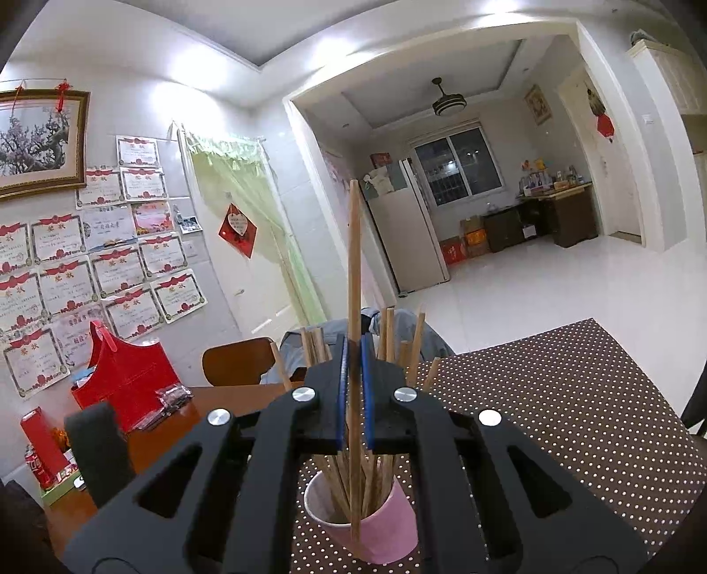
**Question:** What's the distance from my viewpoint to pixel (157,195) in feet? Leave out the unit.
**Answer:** 3.6

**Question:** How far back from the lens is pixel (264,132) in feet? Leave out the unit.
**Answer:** 7.2

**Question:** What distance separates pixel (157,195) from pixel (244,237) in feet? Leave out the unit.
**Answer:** 2.6

